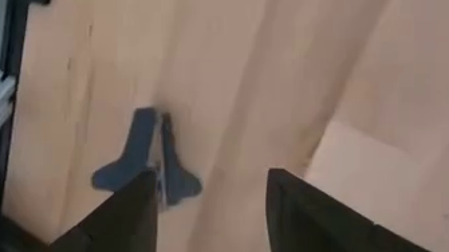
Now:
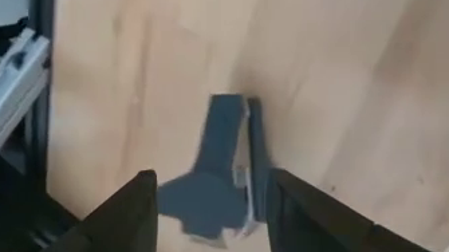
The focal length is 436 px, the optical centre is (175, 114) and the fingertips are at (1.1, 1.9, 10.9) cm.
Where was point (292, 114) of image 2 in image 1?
[191, 122]
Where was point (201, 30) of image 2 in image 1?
[129, 67]
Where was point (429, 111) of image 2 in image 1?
[269, 111]
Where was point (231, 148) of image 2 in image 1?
[147, 146]
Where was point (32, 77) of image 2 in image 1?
[0, 108]
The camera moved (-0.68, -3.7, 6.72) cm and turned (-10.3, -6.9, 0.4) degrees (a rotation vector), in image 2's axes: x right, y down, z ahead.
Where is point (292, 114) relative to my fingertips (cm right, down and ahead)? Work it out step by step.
In image 1: (191, 122)
Lens distortion: small
Corrected for the turn = (191, 122) rotated by (10.3, 6.9, -0.4) degrees = (245, 42)
Disparity in y = 42 - 114 = -72 px
Pixels from centre = 42 - 114 = -72 px
Depth = (focal length * move down - pixels from centre * move ahead) / disparity = (436 * (-3.7) - (-72) * 6.72) / (-72) = (-1613.2 - (-483.84)) / (-72) = -1129.36 / (-72) = 15.7 cm
Right of the camera = (x - centre x) * depth / focal length = (292 - 175) * 15.7 / 436 = 4.2 cm
Down from the camera = (y - centre y) * depth / focal length = (114 - 114) * 15.7 / 436 = 0.0 cm
From the fingertips = (right, down, depth) - fingertips = (4.2, 0.0, 15.7) - (1.1, 1.9, 10.9) = (3.1, -1.9, 4.8) cm
Is that point where the fingertips would close? no
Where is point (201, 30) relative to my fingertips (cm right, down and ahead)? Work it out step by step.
In image 1: (129, 67)
Lens distortion: small
Corrected for the turn = (129, 67) rotated by (10.3, 6.9, -0.4) degrees = (180, -14)
Disparity in y = -14 - 30 = -44 px
Pixels from centre = -14 - 114 = -128 px
Depth = (focal length * move down - pixels from centre * move ahead) / disparity = (436 * (-3.7) - (-128) * 6.72) / (-44) = (-1613.2 - (-860.16)) / (-44) = -753.04 / (-44) = 17.1 cm
Right of the camera = (x - centre x) * depth / focal length = (201 - 175) * 17.1 / 436 = 1.0 cm
Down from the camera = (y - centre y) * depth / focal length = (30 - 114) * 17.1 / 436 = -3.3 cm
From the fingertips = (right, down, depth) - fingertips = (1.0, -3.3, 17.1) - (1.1, 1.9, 10.9) = (-0.1, -5.2, 6.2) cm
Is that point where the fingertips would close? no
